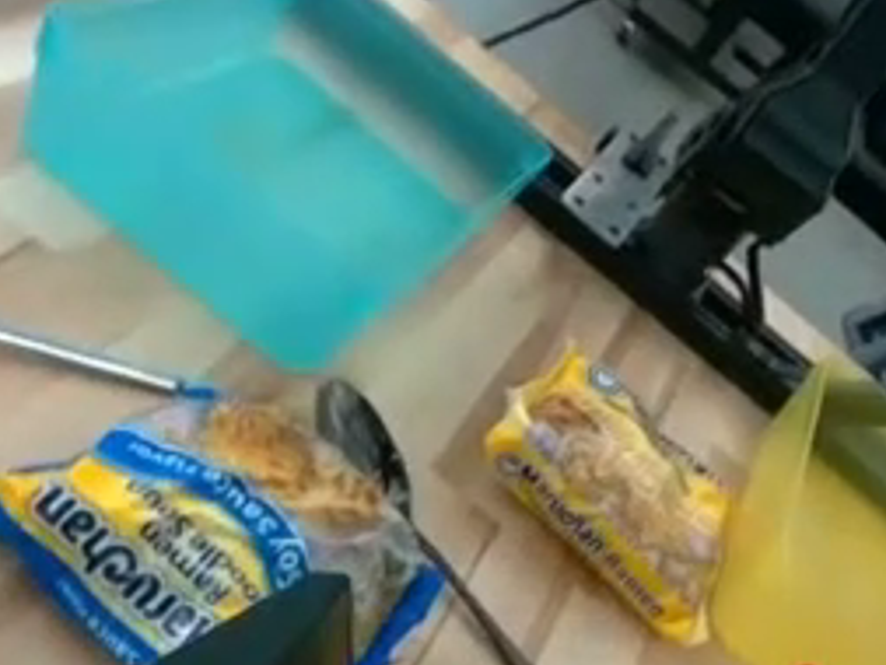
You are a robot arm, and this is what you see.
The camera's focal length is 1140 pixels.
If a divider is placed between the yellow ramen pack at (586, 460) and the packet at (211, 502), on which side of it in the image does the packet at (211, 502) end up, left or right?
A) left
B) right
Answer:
A
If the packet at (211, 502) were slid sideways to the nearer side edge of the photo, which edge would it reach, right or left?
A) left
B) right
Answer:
A
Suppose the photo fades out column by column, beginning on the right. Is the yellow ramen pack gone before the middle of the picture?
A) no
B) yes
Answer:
B
